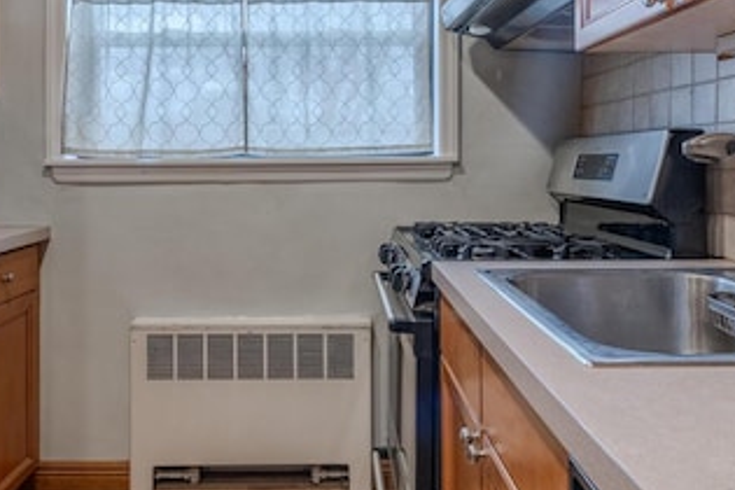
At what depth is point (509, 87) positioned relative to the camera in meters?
2.53

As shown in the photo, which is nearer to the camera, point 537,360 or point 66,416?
point 537,360

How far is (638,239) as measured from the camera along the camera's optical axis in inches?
73.8

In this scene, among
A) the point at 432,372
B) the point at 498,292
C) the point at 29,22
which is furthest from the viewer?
the point at 29,22

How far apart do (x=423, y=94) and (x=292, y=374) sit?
1.05 metres

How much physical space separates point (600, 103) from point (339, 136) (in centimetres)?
86

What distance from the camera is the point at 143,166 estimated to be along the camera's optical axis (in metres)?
2.43

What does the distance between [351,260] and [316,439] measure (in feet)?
2.00

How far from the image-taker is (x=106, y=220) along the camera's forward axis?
245cm

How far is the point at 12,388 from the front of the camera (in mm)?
2267

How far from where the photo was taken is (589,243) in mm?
1957

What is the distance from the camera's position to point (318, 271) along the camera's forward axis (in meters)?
2.52

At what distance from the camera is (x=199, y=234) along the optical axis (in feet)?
8.15

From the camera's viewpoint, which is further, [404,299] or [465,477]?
[404,299]

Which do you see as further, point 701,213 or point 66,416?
point 66,416

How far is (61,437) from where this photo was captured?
8.17 ft

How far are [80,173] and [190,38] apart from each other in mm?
601

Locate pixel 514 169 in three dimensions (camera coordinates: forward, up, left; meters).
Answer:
(2.55, 0.27, -0.50)

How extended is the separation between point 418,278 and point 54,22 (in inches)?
64.1

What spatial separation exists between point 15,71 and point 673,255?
211 cm

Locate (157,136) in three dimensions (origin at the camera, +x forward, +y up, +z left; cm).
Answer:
(243, 38, 73)

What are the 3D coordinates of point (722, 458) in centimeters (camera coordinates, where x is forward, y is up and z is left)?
(61, -17, -28)

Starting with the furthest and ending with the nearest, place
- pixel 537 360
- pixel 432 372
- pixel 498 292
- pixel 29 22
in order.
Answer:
pixel 29 22 → pixel 432 372 → pixel 498 292 → pixel 537 360
